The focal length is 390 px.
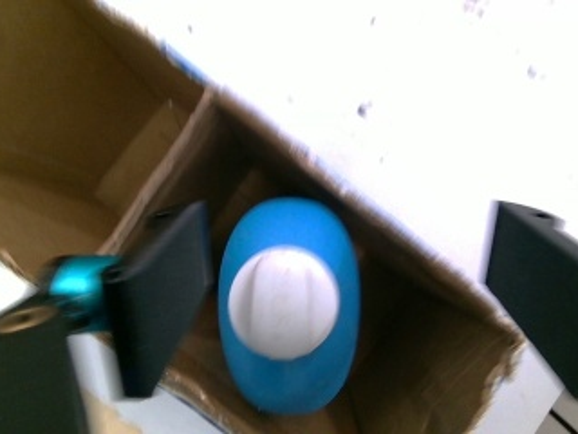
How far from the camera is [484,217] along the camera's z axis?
0.303m

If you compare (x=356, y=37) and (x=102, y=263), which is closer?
(x=102, y=263)

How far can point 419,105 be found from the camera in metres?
0.311

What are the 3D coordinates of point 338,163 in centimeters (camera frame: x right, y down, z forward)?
(4.0, -4.2, 31.1)

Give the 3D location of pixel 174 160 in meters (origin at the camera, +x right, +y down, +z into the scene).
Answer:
(-0.043, -0.021, 0.150)

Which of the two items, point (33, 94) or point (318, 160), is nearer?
point (33, 94)

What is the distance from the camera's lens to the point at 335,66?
1.037 ft

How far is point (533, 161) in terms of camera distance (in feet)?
0.998

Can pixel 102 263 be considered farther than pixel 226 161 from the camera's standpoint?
No

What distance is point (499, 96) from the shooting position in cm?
30.9

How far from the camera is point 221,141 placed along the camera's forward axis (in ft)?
0.632

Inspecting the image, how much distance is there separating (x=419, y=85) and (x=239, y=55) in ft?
0.487

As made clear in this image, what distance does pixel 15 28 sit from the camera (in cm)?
18.1

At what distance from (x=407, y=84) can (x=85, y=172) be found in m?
0.256

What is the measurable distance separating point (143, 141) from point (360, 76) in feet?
0.595

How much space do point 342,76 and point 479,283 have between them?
0.198m

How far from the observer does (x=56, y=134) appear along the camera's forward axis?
0.807 feet

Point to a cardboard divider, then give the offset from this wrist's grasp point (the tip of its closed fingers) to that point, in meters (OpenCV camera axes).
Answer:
[201, 136], offset (-0.052, -0.040, 0.049)
